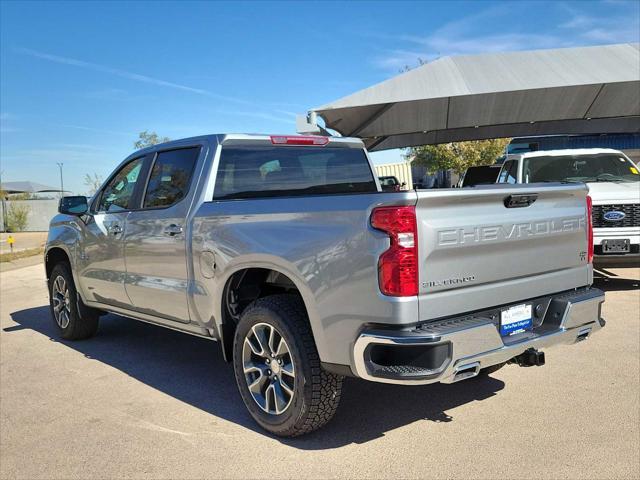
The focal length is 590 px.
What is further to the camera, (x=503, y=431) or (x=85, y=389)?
(x=85, y=389)

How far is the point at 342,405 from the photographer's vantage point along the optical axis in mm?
4234

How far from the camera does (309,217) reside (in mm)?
3387

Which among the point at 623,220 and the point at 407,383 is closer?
the point at 407,383

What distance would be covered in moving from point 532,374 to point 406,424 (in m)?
1.45

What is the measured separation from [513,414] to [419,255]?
1659mm

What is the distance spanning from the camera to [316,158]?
15.9 ft

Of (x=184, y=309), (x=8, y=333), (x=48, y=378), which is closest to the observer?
(x=184, y=309)

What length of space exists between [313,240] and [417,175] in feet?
123

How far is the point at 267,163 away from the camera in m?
4.54

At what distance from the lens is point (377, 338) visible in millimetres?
2984

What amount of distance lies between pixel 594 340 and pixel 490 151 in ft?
87.3

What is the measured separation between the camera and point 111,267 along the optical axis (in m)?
5.36

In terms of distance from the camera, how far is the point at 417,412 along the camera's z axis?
4.08 metres

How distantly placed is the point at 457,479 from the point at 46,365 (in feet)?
13.8

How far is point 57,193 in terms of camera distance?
53.1 meters

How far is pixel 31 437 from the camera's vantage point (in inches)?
154

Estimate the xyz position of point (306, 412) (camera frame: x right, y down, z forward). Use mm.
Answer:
(-79, 1015, 3449)

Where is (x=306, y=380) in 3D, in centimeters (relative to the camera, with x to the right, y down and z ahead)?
(-8, 81, 339)

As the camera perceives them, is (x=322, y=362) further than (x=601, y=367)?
No

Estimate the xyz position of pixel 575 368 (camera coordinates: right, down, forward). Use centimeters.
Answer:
(211, 106, 484)

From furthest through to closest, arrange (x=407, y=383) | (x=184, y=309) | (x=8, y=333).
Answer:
(x=8, y=333)
(x=184, y=309)
(x=407, y=383)

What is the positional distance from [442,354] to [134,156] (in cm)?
359
